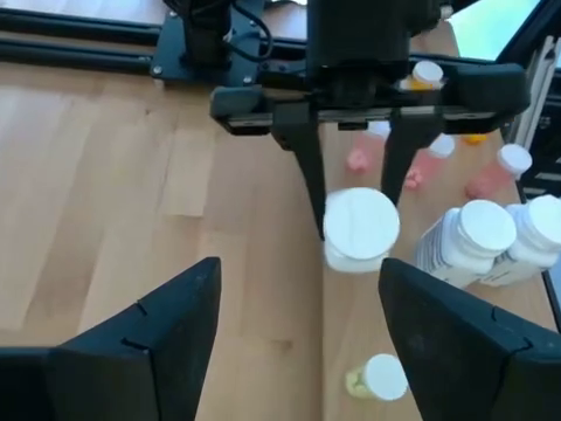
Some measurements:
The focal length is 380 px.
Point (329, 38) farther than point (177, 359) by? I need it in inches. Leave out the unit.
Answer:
5.2
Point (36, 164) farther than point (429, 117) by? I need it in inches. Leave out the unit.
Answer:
5.9
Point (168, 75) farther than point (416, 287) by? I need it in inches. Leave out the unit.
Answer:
13.7
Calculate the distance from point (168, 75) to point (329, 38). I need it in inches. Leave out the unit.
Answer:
11.3
